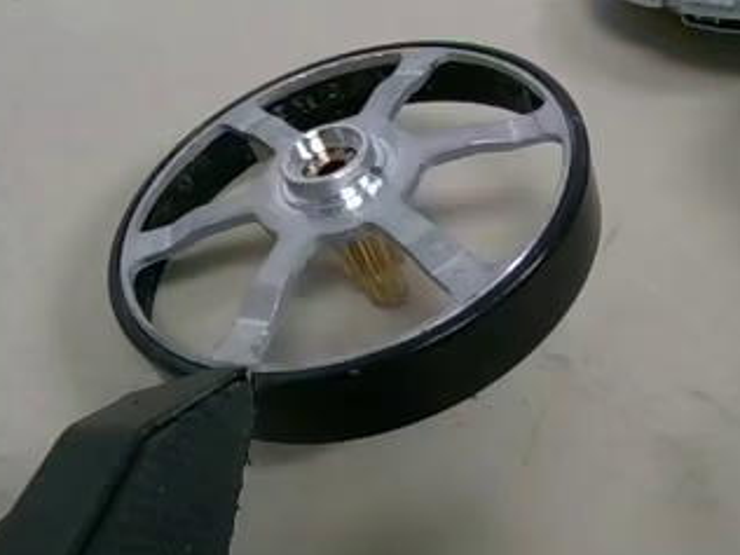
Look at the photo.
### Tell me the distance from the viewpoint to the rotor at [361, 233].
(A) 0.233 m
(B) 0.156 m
B

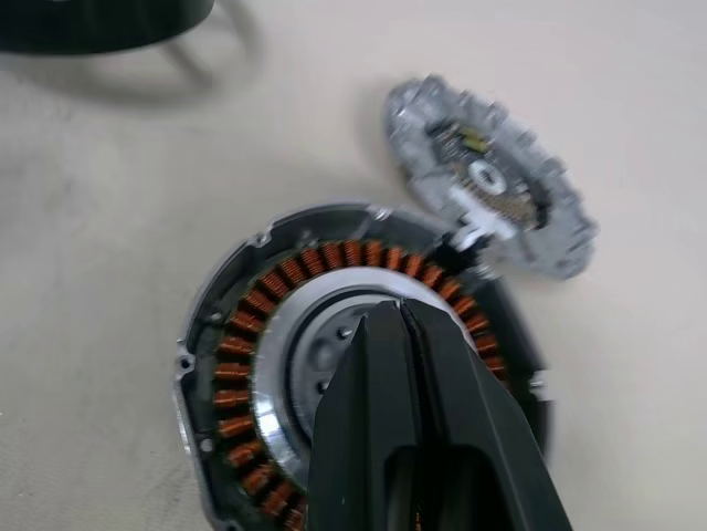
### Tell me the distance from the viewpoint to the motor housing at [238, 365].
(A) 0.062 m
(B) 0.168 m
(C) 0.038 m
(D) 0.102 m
D

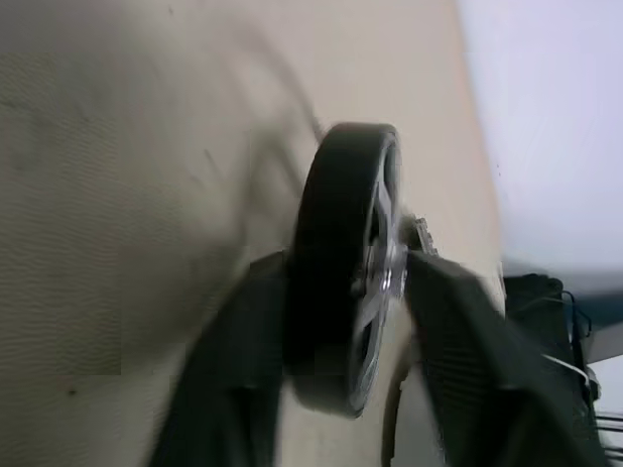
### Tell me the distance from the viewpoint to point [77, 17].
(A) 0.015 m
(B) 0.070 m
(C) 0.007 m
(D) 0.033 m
B

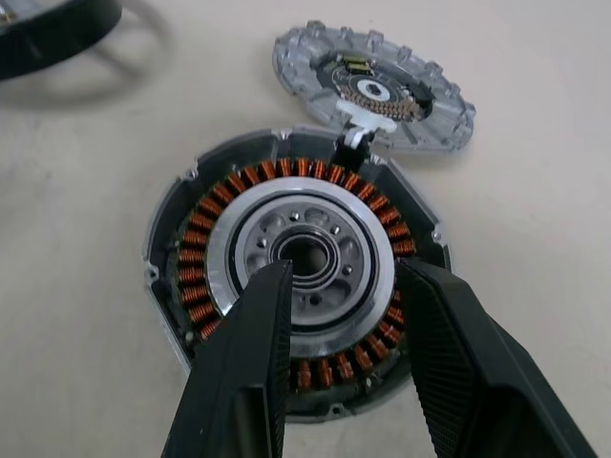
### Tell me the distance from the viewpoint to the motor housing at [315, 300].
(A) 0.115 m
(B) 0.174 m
A

